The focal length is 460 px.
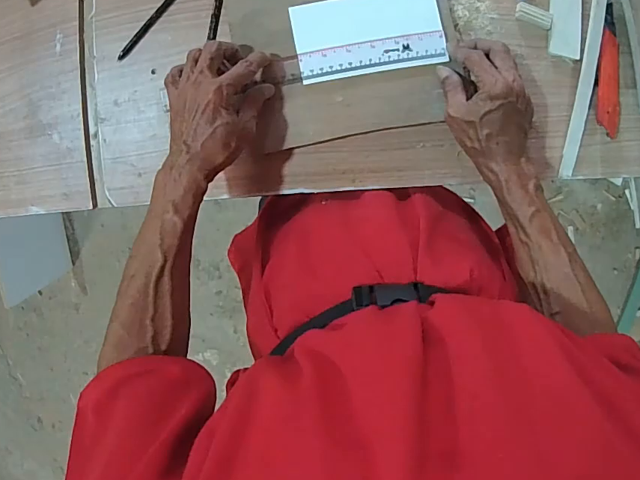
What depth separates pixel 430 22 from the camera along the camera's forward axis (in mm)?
433

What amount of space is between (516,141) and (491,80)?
0.202 ft

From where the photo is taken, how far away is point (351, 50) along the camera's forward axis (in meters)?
0.445

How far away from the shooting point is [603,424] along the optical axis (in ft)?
0.701

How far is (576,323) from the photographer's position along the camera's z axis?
346mm

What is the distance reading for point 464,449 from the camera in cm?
19.1

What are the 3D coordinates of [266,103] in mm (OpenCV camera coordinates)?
(-56, -142, 466)

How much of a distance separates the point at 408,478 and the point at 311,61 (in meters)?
0.396

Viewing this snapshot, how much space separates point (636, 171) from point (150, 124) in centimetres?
61.1

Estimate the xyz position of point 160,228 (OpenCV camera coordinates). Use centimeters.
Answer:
(-14.1, -1.0, 39.1)

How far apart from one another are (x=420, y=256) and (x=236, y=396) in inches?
7.68

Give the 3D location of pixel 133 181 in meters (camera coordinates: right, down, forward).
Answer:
(-0.221, -0.067, 0.511)

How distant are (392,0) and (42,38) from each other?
0.434 m

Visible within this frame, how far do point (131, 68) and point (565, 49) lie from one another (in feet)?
1.663

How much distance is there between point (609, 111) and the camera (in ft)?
1.459

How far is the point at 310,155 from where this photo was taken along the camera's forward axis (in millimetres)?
497

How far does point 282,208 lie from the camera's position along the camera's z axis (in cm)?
55.1

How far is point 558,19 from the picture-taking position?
1.438ft
